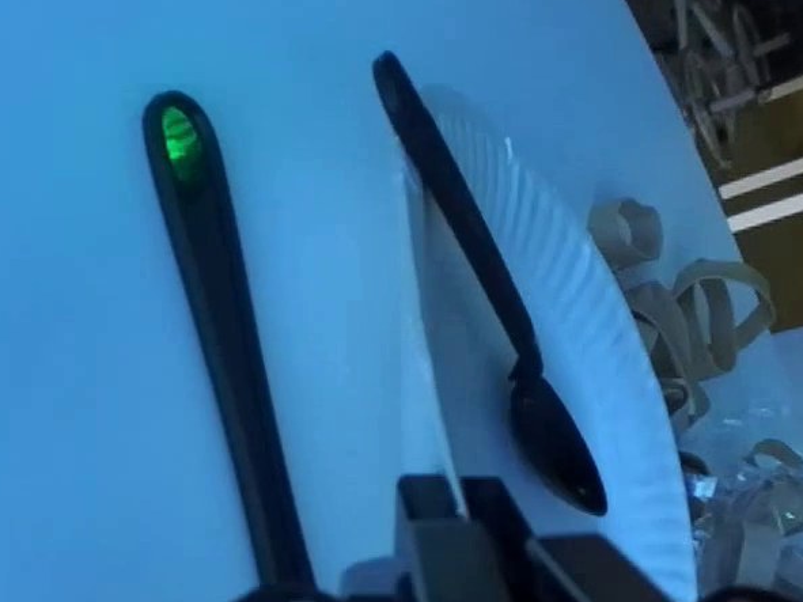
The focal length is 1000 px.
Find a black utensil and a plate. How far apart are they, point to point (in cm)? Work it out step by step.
Black utensil: pixel (545, 430), depth ≈ 26.7 cm
Plate: pixel (593, 355), depth ≈ 26.8 cm
Difference in the image plane ≈ 2.4 cm
Depth difference = 26.8 − 26.7 = 0.1 cm
Distance = √(difference in the image plane² + depth difference²) = √(2.4² + 0.1²) = 2.4 cm
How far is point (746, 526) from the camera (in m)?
0.329
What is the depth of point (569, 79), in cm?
38.6
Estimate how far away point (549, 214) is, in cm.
27.0
